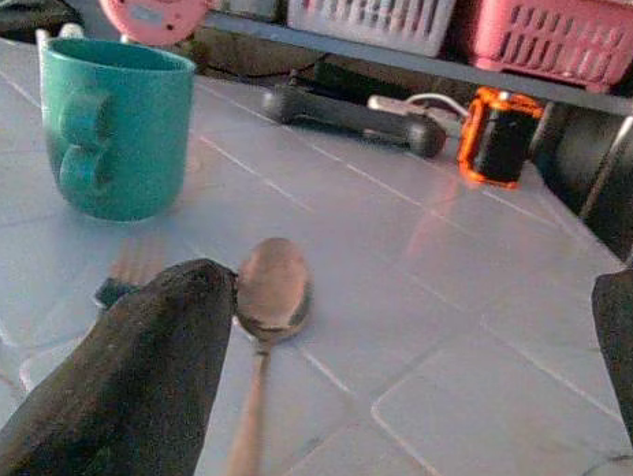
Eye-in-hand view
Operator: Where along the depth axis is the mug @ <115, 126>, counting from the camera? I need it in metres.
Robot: About 0.293m.
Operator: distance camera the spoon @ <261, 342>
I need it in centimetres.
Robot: About 25.8cm.
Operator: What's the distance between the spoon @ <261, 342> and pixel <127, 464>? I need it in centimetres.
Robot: About 19.6cm.
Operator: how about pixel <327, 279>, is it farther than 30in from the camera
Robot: No.
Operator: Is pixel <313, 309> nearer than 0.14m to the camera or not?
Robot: No.
